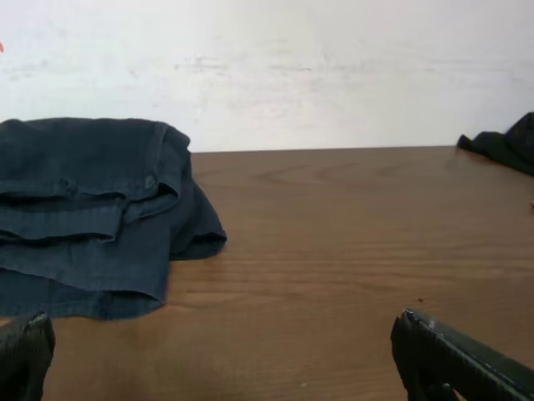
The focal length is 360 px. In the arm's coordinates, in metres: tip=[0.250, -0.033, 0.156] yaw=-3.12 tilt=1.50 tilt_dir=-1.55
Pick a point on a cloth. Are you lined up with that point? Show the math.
Cloth: at (65, 207)
Going straight down, the gripper lands: below the picture
Offset right in the picture ≈ -0.156 m
Offset up in the picture ≈ 0.244 m
Picture right, in the arm's axes = (cos(yaw), sin(yaw)) = (cos(-3.12), sin(-3.12)) = (-1.000, -0.022)
Picture up, in the arm's axes = (-sin(yaw), cos(yaw)) = (0.022, -1.000)
Move = offset right × picture right + offset up × picture up = -0.156 × (-1.000, -0.022) + 0.244 × (0.022, -1.000) = (0.161, -0.241) m
New position = tip + move = (0.250, -0.033) + (0.161, -0.241) = (0.411, -0.274) m
Distance to move = √(0.161² + (-0.241)²) = 0.290 m
Lined up (within 0.02 m)? 0.290 ≥ 0.02, so no
